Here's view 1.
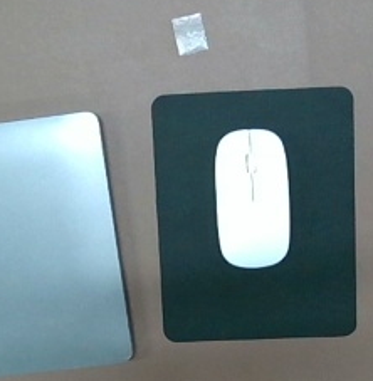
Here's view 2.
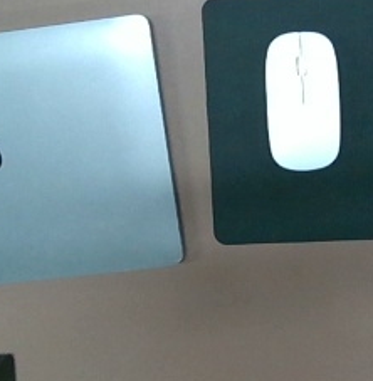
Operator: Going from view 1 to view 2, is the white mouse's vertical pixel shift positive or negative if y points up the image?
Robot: positive
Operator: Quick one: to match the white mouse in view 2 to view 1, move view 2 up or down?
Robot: down
